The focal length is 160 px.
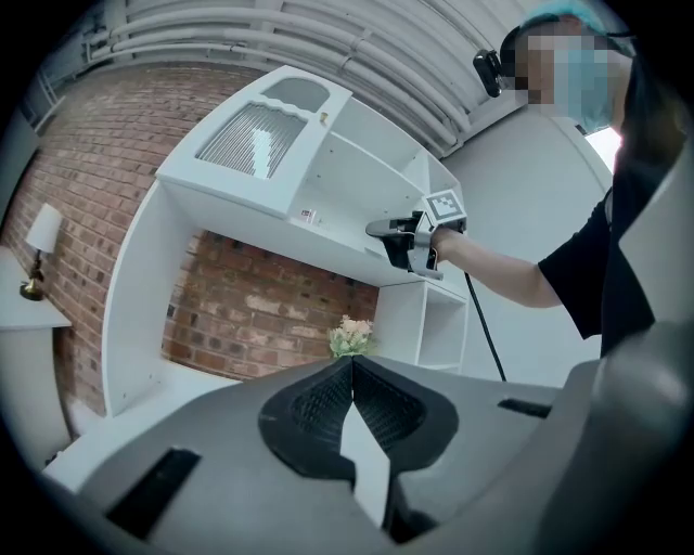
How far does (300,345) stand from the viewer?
574mm

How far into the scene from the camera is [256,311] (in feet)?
1.711

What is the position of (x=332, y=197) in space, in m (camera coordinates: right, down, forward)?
(-0.066, -0.324, 0.635)

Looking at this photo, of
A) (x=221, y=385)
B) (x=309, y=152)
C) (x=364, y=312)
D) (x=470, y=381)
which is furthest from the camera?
(x=364, y=312)

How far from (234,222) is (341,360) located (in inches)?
16.31

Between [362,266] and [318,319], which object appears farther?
[318,319]

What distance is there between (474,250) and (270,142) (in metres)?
0.480

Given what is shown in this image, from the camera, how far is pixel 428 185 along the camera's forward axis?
1.853 feet

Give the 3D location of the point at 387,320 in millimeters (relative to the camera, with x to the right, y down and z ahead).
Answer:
(140, 158, 565)

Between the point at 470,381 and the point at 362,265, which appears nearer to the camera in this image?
the point at 470,381

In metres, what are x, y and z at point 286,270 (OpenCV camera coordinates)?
(-0.228, -0.022, 0.587)

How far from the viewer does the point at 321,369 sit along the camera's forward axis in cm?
8.9

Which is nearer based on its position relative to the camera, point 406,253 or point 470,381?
point 470,381

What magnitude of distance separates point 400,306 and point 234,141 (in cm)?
64.5

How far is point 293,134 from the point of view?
31.6cm

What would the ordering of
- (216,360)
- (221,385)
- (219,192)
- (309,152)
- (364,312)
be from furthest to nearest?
1. (364,312)
2. (216,360)
3. (221,385)
4. (309,152)
5. (219,192)

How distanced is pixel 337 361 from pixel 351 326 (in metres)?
0.381

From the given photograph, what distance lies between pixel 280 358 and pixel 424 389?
60.3 centimetres

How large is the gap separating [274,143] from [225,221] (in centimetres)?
22.6

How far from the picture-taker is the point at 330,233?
1.134ft

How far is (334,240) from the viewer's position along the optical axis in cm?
34.8

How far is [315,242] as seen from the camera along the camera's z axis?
1.225 ft

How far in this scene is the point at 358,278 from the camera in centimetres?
60.6
